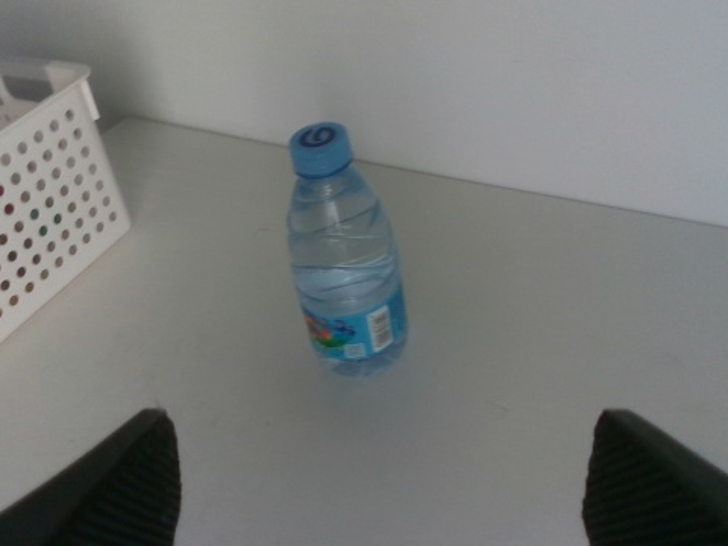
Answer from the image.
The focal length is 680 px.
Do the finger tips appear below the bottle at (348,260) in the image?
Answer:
Yes.
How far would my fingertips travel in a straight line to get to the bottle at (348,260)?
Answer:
About 270 mm straight-line.
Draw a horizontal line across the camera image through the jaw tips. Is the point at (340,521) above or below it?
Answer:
The point at (340,521) appears below the jaw tips in the camera image.
